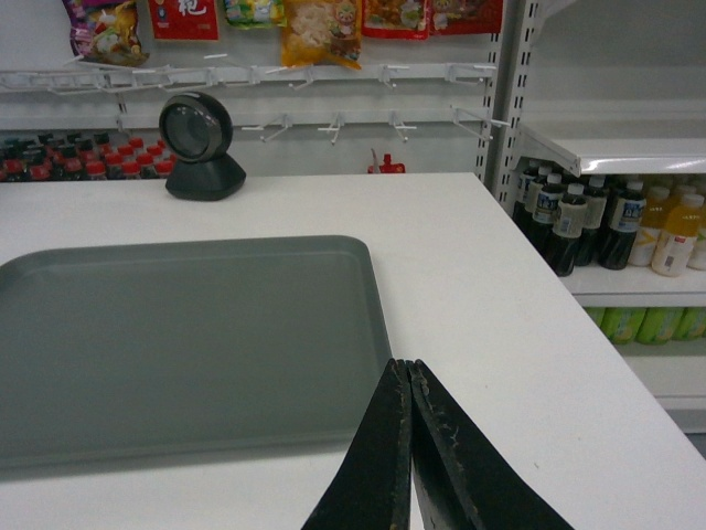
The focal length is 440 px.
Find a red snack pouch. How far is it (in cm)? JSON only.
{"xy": [449, 19], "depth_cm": 98.4}
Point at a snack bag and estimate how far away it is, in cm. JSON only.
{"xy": [322, 32], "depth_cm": 95.9}
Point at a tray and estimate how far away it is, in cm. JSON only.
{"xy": [282, 319], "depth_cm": 37.1}
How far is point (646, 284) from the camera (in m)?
1.007
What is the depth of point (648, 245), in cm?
103.6
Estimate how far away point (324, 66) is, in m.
1.022
